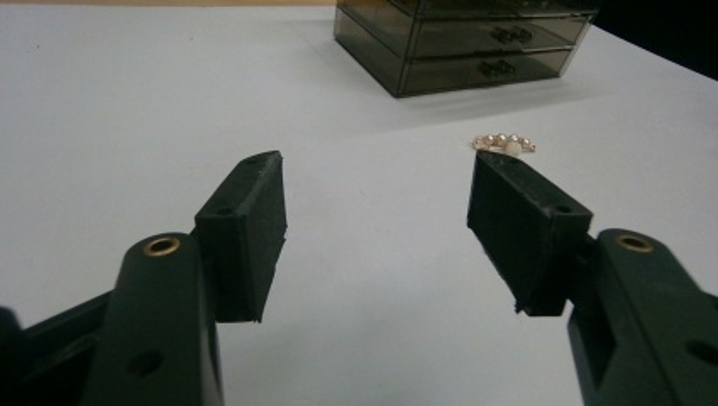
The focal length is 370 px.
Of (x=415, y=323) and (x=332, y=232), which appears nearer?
(x=415, y=323)

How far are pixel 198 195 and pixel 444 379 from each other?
0.159 m

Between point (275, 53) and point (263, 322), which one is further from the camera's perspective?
point (275, 53)

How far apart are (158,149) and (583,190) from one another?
0.988ft

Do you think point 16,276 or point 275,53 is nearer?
point 16,276

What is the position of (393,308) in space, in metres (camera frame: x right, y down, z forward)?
(0.017, 0.051, 0.179)

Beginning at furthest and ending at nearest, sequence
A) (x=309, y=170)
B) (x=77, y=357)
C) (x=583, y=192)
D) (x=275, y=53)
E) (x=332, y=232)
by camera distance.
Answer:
(x=275, y=53) > (x=583, y=192) > (x=309, y=170) > (x=332, y=232) > (x=77, y=357)

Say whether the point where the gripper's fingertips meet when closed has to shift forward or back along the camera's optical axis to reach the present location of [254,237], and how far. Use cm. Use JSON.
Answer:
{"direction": "back", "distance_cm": 2.5}

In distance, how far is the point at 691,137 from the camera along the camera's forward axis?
1.222ft

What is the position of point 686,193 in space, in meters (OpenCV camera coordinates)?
(0.268, -0.008, 0.298)

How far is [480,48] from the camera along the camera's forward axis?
33.5 centimetres

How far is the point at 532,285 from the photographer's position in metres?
0.083

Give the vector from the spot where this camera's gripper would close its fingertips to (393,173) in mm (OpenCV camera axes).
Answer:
(19, -16, 146)

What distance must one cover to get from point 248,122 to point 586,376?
250 mm

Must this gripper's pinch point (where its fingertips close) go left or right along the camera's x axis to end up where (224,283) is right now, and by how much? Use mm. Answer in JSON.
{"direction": "left", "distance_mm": 34}

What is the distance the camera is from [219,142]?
0.803 ft

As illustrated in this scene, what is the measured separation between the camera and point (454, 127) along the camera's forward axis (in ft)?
1.018

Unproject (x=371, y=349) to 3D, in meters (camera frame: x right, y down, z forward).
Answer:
(0.005, 0.064, 0.162)

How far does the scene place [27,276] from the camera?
0.157 m

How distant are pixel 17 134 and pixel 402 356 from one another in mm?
253

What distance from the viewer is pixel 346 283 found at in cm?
18.4

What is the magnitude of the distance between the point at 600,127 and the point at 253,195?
15.12 inches

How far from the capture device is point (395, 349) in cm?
16.4

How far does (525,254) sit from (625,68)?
0.555 meters

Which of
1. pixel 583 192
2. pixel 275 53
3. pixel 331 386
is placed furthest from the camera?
pixel 275 53

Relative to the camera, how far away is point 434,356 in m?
0.165

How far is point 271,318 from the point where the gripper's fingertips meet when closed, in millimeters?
91
